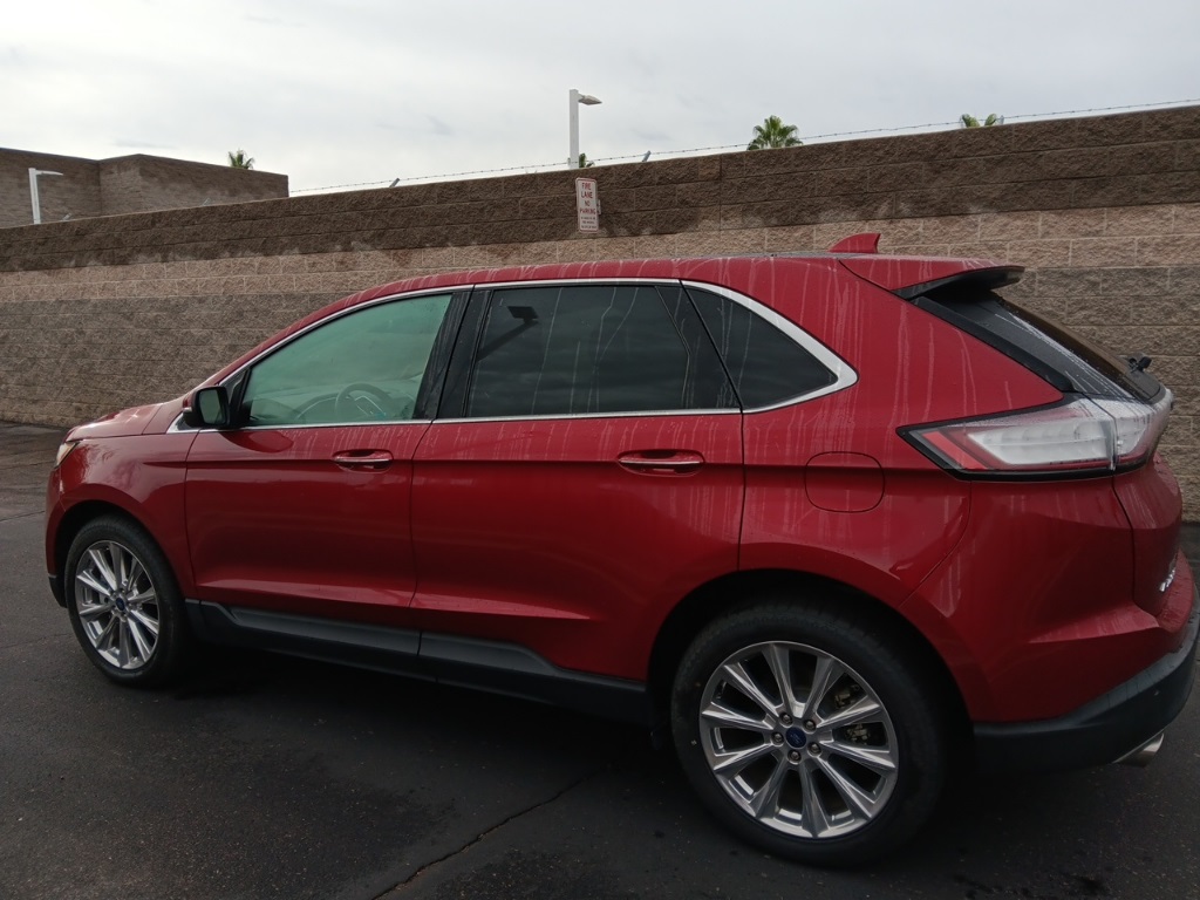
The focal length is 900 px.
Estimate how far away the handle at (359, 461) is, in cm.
299.8
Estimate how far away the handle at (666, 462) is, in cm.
249.3
